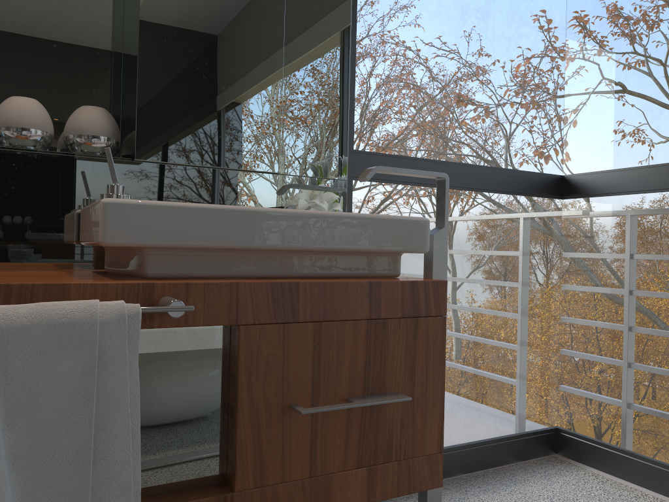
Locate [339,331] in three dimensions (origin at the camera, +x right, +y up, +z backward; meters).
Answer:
(0.01, -0.18, -1.21)

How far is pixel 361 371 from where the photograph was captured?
1238mm

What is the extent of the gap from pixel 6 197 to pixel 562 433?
6.69 ft

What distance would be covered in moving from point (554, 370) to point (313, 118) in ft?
121

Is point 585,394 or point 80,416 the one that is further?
point 585,394

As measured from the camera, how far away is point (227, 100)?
5.09ft

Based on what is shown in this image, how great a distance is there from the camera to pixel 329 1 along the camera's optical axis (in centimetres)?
172

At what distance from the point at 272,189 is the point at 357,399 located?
0.68m

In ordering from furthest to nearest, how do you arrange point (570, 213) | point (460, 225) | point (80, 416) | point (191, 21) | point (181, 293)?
point (570, 213) → point (460, 225) → point (191, 21) → point (181, 293) → point (80, 416)

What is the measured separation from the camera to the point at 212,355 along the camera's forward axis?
3.70ft

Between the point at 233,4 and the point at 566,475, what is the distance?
1875 mm

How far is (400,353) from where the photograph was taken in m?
1.29

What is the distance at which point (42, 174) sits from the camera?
4.44 feet

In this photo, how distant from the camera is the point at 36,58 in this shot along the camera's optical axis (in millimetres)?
1539

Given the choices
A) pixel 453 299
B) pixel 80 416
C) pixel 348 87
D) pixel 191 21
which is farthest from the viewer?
pixel 453 299

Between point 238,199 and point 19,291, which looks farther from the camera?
point 238,199

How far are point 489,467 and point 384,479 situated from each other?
963 mm

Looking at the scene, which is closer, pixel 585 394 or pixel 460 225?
pixel 460 225

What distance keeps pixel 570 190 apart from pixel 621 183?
0.21 meters

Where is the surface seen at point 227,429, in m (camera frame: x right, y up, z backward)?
(-0.21, -0.36, -1.14)

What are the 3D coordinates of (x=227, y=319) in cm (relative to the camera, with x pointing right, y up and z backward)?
(-20, -14, -109)

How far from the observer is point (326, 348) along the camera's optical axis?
3.92ft

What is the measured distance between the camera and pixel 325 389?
1195 millimetres
